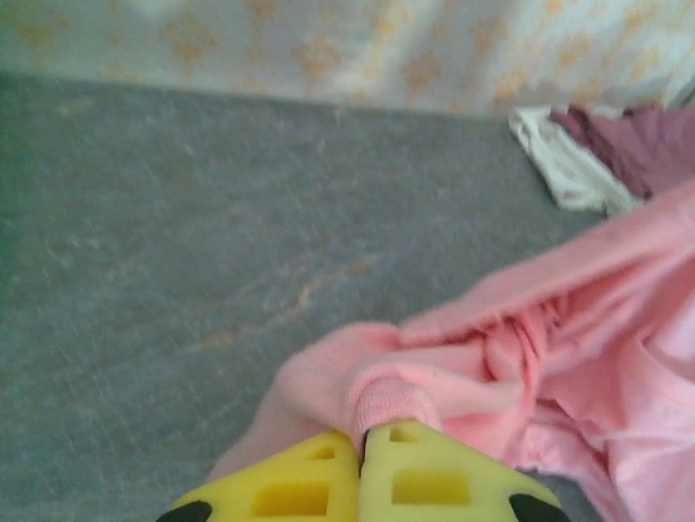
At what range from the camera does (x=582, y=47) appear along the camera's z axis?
662mm

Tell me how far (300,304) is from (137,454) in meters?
0.153

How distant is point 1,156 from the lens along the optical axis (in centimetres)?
40.0

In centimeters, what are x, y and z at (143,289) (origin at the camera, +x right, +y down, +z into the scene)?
(-14.8, 2.0, 35.9)

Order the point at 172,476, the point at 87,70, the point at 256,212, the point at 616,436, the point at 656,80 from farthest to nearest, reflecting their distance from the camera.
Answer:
the point at 656,80 > the point at 87,70 > the point at 256,212 > the point at 616,436 > the point at 172,476

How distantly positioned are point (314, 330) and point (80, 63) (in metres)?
0.372

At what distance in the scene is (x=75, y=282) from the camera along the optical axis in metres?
0.347

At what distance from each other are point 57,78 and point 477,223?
0.442m

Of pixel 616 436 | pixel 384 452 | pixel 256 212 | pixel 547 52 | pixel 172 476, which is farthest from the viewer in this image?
pixel 547 52

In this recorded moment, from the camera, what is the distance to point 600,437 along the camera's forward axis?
1.054 ft

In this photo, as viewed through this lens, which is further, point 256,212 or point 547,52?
point 547,52

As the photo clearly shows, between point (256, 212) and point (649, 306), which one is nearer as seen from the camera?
point (649, 306)

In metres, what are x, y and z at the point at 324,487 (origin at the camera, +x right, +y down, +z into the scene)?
(-0.003, 0.032, 0.070)

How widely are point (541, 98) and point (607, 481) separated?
0.556 metres

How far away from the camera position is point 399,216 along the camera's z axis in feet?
1.601

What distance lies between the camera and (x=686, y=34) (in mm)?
693

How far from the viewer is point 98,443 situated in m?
0.286

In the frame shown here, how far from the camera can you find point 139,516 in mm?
269

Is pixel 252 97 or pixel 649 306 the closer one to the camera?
pixel 649 306

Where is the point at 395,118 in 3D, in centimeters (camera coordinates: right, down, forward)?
(5.9, -17.5, 60.3)

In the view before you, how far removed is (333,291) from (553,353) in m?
0.173

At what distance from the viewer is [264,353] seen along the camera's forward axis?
35.3 cm

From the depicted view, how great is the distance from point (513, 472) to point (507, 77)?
689 millimetres
